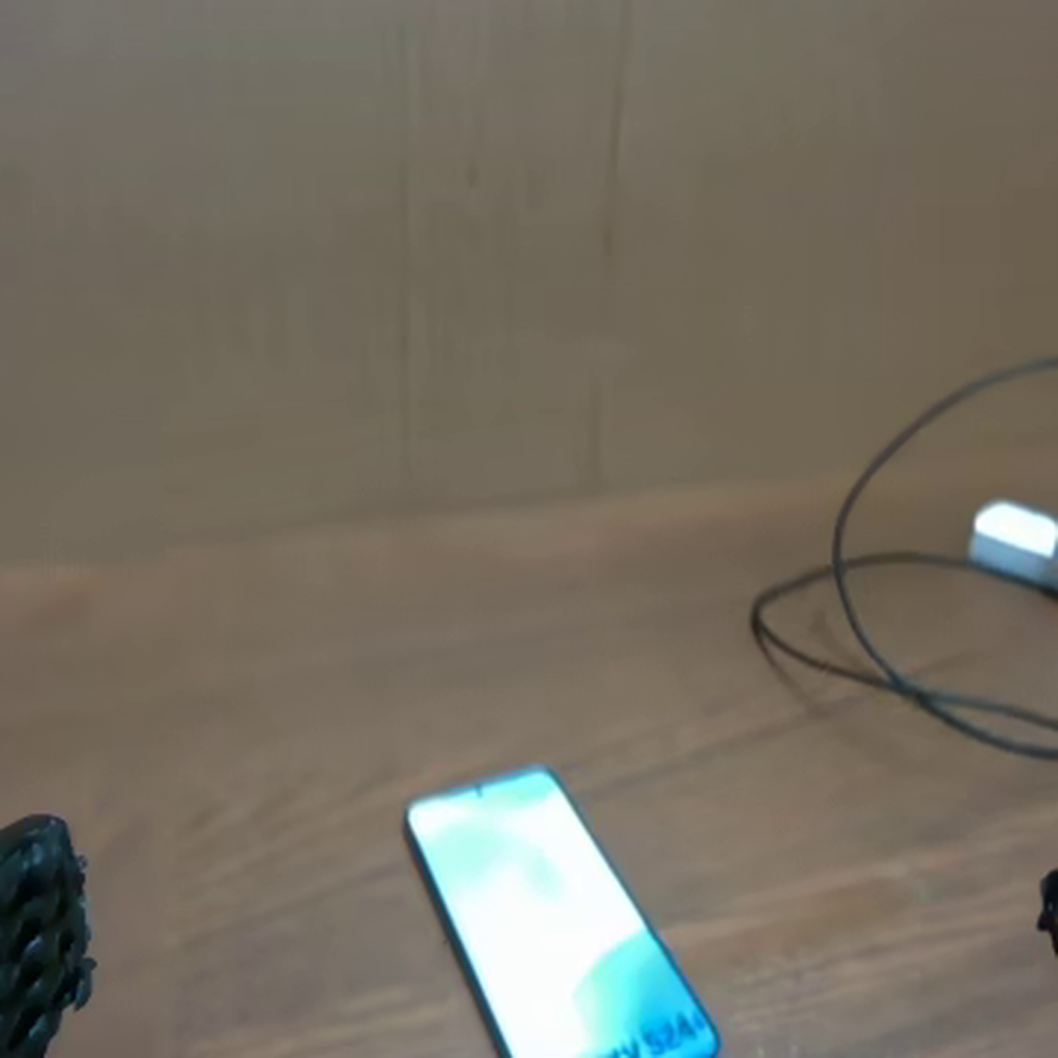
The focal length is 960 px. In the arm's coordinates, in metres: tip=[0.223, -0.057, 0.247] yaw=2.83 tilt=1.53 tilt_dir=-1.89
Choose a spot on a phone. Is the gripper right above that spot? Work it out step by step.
Phone: at (583, 994)
Going straight down, the gripper lands: below the image
Error right in the image ≈ 0.032 m
Error up in the image ≈ 0.166 m
Image right, in the arm's axes = (cos(yaw), sin(yaw)) = (cos(2.83), sin(2.83)) = (-0.952, 0.307)
Image up, in the arm's axes = (-sin(yaw), cos(yaw)) = (-0.307, -0.952)
Move = error right × image right + error up × image up = 0.032 × (-0.952, 0.307) + 0.166 × (-0.307, -0.952) = (-0.081, -0.148) m
Target = tip + move = (0.223, -0.057) + (-0.081, -0.148) = (0.142, -0.205) m
Distance to move = √((-0.081)² + (-0.148)²) = 0.169 m
Lined up (within 0.02 m)? 0.169 ≥ 0.02, so no
